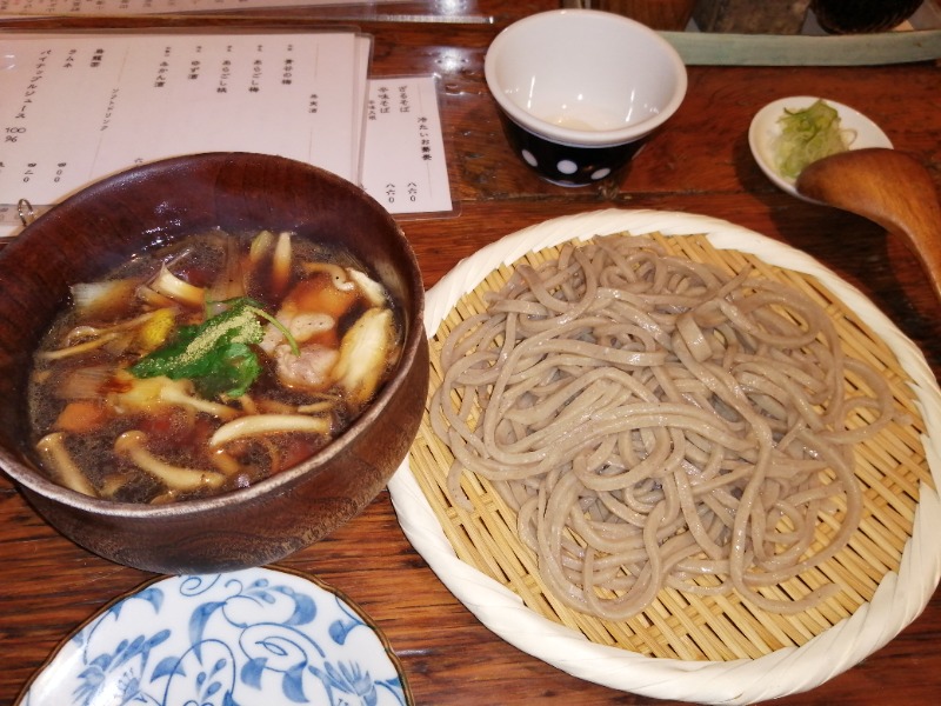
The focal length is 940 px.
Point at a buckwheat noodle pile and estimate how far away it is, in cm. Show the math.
Position in the image: (660, 425)
Opposite edges: (441, 354), (858, 488)
Size in the image = √((858 - 441)² + (488 - 354)²) = 438 px
True size ≈ 17.3 cm
Distance = focal length × true size / size in the image = 940 × 17.3 / 438 = 37.1 cm
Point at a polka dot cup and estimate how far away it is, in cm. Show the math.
Position in the image: (582, 90)
Opposite edges: (493, 94), (686, 82)
Size in the image = √((686 - 493)² + (94 - 82)²) = 193 px
True size ≈ 9.7 cm
Distance = focal length × true size / size in the image = 940 × 9.7 / 193 = 47.2 cm
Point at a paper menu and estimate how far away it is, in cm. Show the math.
Position in the image: (405, 147)
Opposite edges: (398, 78), (413, 213)
Size in the image = √((413 - 398)² + (213 - 78)²) = 136 px
True size ≈ 6.8 cm
Distance = focal length × true size / size in the image = 940 × 6.8 / 136 = 47.0 cm
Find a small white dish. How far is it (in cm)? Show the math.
Position in the image: (773, 131)
Opposite edges: (748, 142), (876, 125)
Size in the image = √((876 - 748)² + (142 - 125)²) = 129 px
True size ≈ 6.7 cm
Distance = focal length × true size / size in the image = 940 × 6.7 / 129 = 48.8 cm
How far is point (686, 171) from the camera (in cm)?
47.3
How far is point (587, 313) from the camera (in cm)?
39.6
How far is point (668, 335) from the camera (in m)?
0.39
